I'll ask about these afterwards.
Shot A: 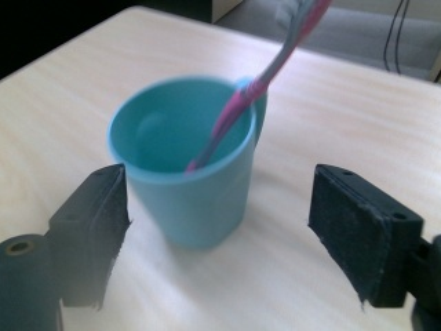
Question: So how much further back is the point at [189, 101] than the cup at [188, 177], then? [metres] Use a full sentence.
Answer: From the camera, the point at [189, 101] is more distant than the cup at [188, 177] by 0.068 m.

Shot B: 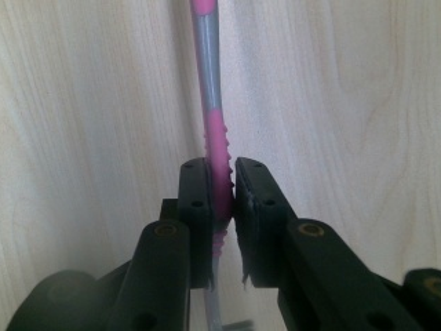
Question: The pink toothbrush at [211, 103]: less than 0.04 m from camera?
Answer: no

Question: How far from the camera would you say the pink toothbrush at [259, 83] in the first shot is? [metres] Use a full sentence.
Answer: Measured from the camera, the pink toothbrush at [259, 83] in the first shot is 0.167 m away.

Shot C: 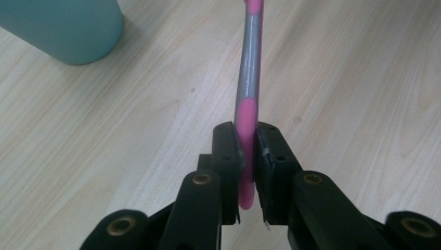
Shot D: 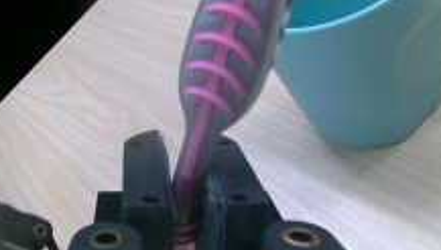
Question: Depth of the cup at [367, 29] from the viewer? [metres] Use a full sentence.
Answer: Judging by eye, the cup at [367, 29] is 0.189 m from the camera.

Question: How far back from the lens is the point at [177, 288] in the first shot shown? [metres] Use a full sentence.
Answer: From where the picture was taken, the point at [177, 288] in the first shot shown is about 0.208 m away.

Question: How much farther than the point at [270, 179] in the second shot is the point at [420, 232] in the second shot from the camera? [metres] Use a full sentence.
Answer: Depth-wise, the point at [420, 232] in the second shot exceeds the point at [270, 179] in the second shot by 0.070 m.

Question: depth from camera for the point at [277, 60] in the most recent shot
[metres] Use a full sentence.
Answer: The depth of the point at [277, 60] in the most recent shot is 0.222 m.

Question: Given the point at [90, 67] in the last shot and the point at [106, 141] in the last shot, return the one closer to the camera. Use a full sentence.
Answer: Checking the point at [90, 67] in the last shot against the point at [106, 141] in the last shot, the one with less depth is the point at [106, 141] in the last shot.

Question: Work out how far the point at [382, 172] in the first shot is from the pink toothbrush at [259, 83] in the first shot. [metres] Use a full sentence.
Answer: distance from the point at [382, 172] in the first shot to the pink toothbrush at [259, 83] in the first shot is roughly 0.156 m

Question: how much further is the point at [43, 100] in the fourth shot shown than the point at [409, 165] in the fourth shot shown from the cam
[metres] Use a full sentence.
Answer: Seen from the camera, the point at [43, 100] in the fourth shot shown lies further off than the point at [409, 165] in the fourth shot shown by about 0.211 m.

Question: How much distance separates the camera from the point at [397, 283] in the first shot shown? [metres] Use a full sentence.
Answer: Judging by eye, the point at [397, 283] in the first shot shown is 0.074 m from the camera.

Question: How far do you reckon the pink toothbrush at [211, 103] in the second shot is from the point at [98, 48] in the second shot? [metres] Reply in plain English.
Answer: Straight-line distance, the pink toothbrush at [211, 103] in the second shot to the point at [98, 48] in the second shot: 0.077 m.

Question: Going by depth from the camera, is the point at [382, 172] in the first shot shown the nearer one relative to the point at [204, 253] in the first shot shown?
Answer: no

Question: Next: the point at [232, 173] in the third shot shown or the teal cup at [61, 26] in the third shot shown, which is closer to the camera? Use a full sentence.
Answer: From the camera's viewpoint, the closer of the point at [232, 173] in the third shot shown and the teal cup at [61, 26] in the third shot shown is the point at [232, 173] in the third shot shown.

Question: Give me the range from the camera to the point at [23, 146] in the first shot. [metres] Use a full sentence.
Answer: From the lens, the point at [23, 146] in the first shot is about 0.317 m away.

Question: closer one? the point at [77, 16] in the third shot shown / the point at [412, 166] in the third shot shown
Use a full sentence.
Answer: Comparing the point at [77, 16] in the third shot shown and the point at [412, 166] in the third shot shown, the smaller distance from the camera belongs to the point at [77, 16] in the third shot shown.

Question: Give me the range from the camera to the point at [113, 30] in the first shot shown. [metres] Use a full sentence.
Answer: Seen from the camera, the point at [113, 30] in the first shot shown lies at a depth of 0.484 m.

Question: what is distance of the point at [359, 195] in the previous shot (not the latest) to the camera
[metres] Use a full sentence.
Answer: The point at [359, 195] in the previous shot (not the latest) appears at a camera distance of 0.169 m.

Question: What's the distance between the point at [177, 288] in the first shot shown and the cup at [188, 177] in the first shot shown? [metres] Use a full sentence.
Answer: The real-world distance between the point at [177, 288] in the first shot shown and the cup at [188, 177] in the first shot shown is approximately 0.105 m.

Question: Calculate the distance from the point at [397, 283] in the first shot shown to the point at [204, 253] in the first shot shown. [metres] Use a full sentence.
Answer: A straight line from the point at [397, 283] in the first shot shown to the point at [204, 253] in the first shot shown would be 0.163 m long.

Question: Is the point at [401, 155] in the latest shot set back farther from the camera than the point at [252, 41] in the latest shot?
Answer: yes

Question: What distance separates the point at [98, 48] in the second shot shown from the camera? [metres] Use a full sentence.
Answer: Relative to the camera, the point at [98, 48] in the second shot shown sits at a depth of 0.132 m.

